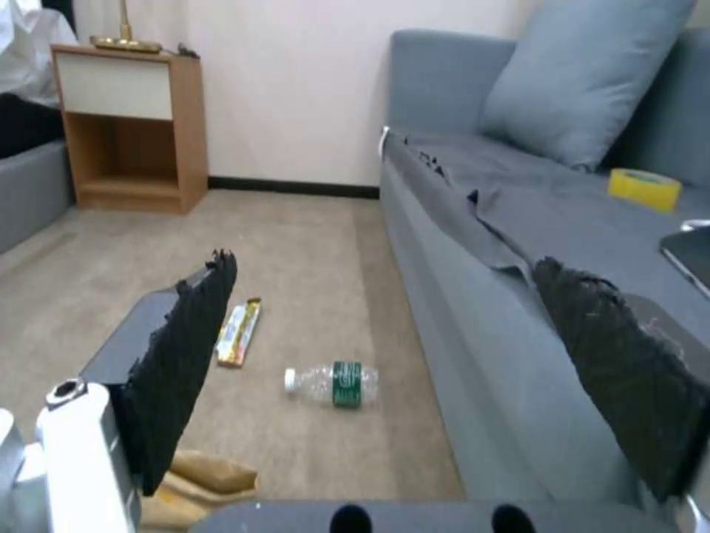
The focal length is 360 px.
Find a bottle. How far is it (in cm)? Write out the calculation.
Position in the image: (344, 383)
Edges: (284, 381), (377, 386)
Size in pixels = sqrt((377 - 284)^2 + (386 - 381)^2) = 93 px
True size ≈ 18.5 cm
Distance = focal length * true size / size in pixels = 360 * 18.5 / 93 = 71.6 cm
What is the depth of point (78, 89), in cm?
124.5
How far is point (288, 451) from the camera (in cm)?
60.6
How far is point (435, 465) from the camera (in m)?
0.610
